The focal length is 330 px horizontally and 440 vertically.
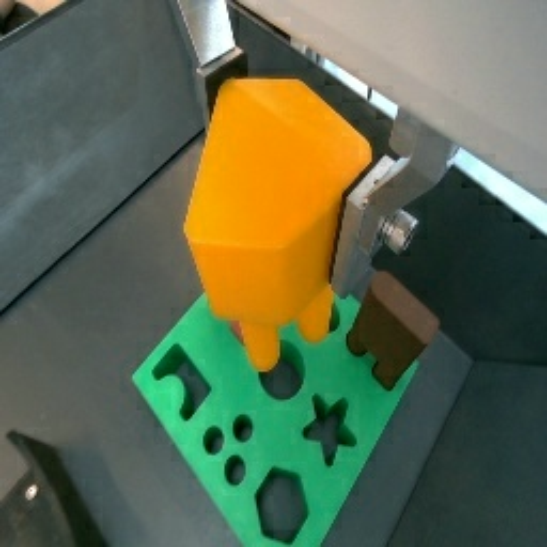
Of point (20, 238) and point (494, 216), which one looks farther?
point (20, 238)

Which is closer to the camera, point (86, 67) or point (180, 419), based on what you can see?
point (180, 419)

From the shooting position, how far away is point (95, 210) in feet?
1.637

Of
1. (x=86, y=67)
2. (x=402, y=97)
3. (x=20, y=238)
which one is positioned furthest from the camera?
(x=86, y=67)

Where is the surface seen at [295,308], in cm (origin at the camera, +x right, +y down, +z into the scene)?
(1.2, 1.1, 13.6)

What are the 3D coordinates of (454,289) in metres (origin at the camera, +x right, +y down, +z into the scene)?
(0.230, 0.015, 0.407)

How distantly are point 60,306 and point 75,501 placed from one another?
19.9 centimetres

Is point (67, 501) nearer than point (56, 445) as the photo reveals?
Yes

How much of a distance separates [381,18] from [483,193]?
33.1 centimetres

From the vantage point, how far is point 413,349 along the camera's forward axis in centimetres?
29.4

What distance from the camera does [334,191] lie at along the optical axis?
0.115 meters

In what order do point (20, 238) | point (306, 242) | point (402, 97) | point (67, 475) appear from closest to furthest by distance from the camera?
point (402, 97), point (306, 242), point (67, 475), point (20, 238)

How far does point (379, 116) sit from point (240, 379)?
0.919ft

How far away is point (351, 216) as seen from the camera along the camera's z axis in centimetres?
11.6

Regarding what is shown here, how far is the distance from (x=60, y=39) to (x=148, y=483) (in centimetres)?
46.8

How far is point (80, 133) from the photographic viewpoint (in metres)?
0.486

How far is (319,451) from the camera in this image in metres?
0.341

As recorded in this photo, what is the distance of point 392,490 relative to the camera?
372 mm

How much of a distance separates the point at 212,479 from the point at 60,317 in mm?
278

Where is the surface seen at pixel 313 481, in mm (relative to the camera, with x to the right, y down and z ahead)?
(46, 156, 330)

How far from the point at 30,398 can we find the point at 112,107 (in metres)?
0.327

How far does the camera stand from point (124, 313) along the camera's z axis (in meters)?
0.454

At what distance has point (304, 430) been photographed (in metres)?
0.387
